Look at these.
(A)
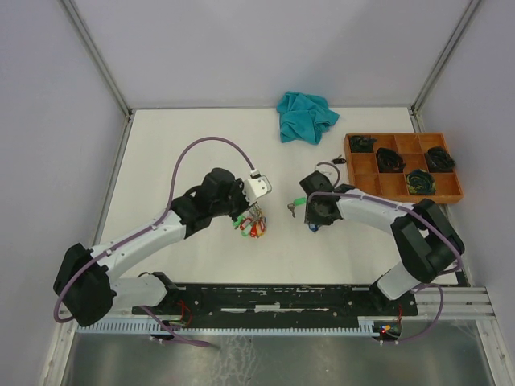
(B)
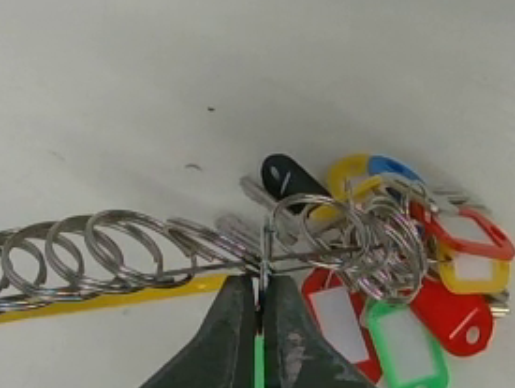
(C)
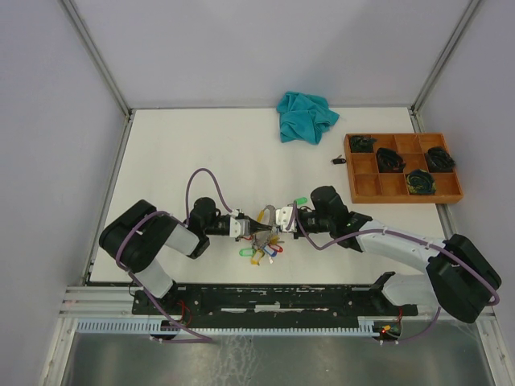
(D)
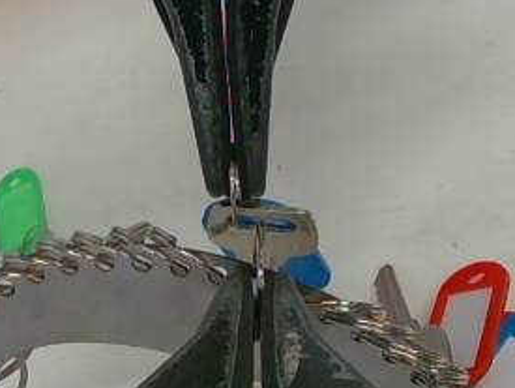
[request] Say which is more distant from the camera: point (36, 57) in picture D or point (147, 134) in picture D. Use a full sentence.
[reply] Of point (36, 57) in picture D and point (147, 134) in picture D, the one sitting further away is point (36, 57) in picture D.
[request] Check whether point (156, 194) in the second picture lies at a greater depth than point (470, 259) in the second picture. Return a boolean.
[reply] true
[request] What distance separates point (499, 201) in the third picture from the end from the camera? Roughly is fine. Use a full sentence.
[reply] Point (499, 201) in the third picture from the end has a depth from the camera of 10 inches.
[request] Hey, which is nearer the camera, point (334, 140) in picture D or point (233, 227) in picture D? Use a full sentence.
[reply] Between point (334, 140) in picture D and point (233, 227) in picture D, the one closer to the camera is point (233, 227) in picture D.
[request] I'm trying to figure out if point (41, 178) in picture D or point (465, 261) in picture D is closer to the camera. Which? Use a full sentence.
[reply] In the depth comparison of point (41, 178) in picture D and point (465, 261) in picture D, the closer one is point (465, 261) in picture D.
